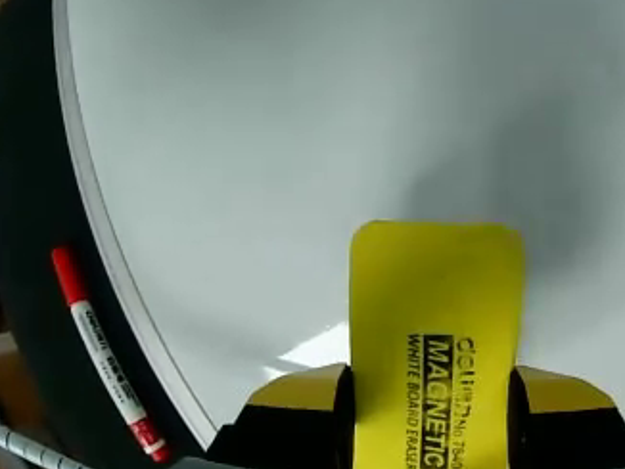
**Question:** How far is the surface at column 150, row 385 from where the picture was taken? Give it in mm.
**Answer:** 220 mm from the camera.

**Question:** Estimate the camera's range to the surface at column 313, row 217. Give it in mm.
**Answer:** That's 189 mm.

**Question:** I want the depth gap: how far behind the yellow rectangular eraser at pixel column 436, row 362 is the surface at column 206, row 58? Give it in mm.
**Answer:** Depth difference is 109 mm.

**Question:** Which of the surface at column 524, row 125 or the surface at column 152, row 161 is the shorter distance from the camera?
**Answer:** I'd say the surface at column 524, row 125.

**Question:** In this picture, how far from the camera is the surface at column 294, row 366? Give it in mm.
**Answer:** Roughly 193 mm from the viewpoint.

**Question:** Estimate the distance between the camera and the surface at column 478, row 358. Give it in mm.
**Answer:** Looks like 94 mm.

**Question:** How much distance lies between the yellow rectangular eraser at pixel column 436, row 362 and the surface at column 206, row 58, point to point? Give it in mm.
**Answer:** Around 193 mm.

